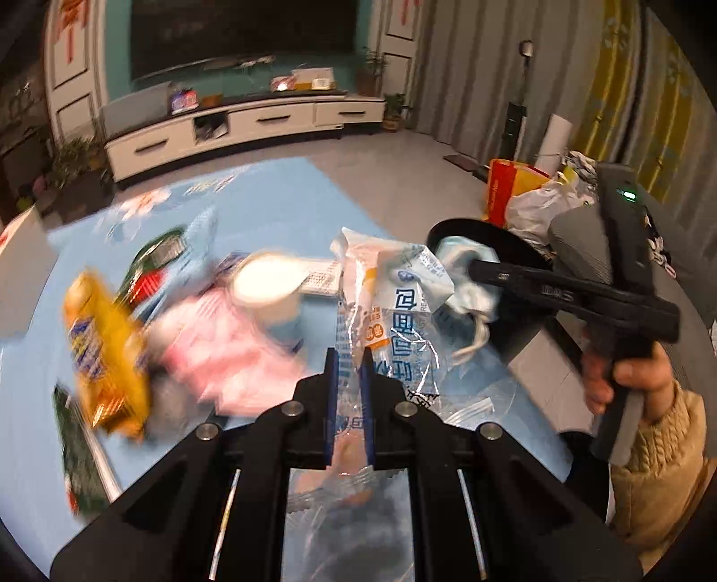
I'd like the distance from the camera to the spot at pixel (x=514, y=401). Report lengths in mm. 219 mm
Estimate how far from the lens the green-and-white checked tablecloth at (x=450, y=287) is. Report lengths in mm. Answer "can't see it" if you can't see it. can't see it
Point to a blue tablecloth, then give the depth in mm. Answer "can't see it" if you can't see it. (x=278, y=206), 405 mm
